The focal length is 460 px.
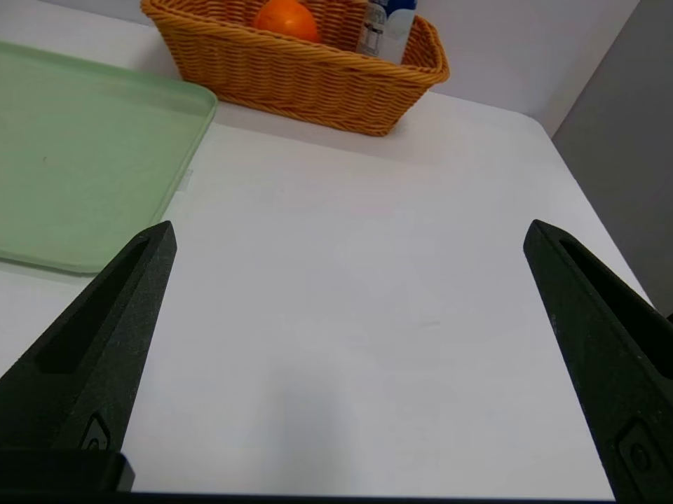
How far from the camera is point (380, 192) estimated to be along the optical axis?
41.7cm

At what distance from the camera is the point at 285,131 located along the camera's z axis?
458 millimetres

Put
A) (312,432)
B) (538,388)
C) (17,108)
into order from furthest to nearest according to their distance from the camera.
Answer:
1. (17,108)
2. (538,388)
3. (312,432)

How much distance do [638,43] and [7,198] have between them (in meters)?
0.770

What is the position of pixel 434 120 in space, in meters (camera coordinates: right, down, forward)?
(0.117, -0.158, 0.556)

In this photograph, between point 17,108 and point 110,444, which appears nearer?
point 110,444

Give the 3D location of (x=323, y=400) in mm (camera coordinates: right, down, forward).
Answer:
(-8, 83, 254)

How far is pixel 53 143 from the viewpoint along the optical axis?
1.166 feet

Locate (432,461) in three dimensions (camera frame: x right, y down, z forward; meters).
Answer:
(0.051, 0.112, 0.244)

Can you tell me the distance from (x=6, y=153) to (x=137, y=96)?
0.142 m

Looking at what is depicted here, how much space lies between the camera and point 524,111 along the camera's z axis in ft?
2.107

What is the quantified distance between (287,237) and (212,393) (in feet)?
0.454

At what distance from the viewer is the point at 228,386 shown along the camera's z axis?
0.808ft

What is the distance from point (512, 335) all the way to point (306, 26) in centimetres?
37.5

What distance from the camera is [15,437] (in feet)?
0.191

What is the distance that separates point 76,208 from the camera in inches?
12.23

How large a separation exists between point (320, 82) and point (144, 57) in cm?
22.4

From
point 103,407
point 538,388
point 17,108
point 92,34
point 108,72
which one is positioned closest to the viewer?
point 103,407

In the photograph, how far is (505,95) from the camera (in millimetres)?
627

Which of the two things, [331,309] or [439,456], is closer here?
[439,456]

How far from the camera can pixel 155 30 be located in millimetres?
564

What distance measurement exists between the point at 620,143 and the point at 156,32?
0.703 meters

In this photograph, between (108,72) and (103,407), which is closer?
(103,407)
